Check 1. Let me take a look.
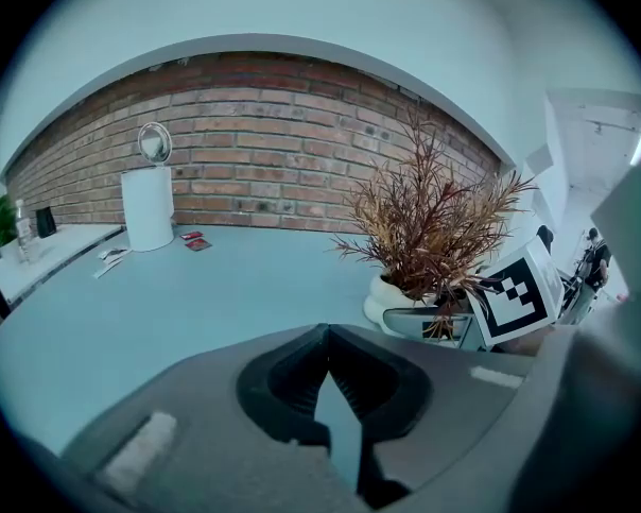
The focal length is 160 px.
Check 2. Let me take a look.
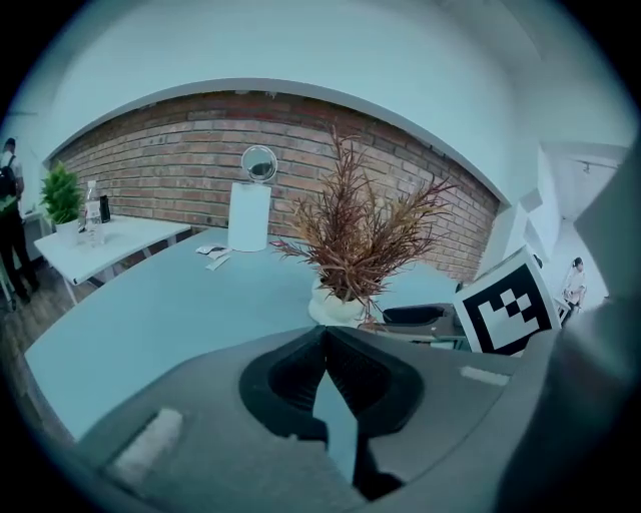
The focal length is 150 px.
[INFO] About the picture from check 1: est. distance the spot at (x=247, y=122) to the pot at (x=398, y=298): 67 centimetres
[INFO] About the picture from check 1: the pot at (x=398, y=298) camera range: 21 centimetres
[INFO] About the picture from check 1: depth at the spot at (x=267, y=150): 48 centimetres
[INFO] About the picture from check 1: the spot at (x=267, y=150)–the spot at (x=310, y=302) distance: 53 centimetres
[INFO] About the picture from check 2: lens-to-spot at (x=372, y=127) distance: 59 centimetres
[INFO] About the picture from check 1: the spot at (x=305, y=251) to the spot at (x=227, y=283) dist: 23 centimetres
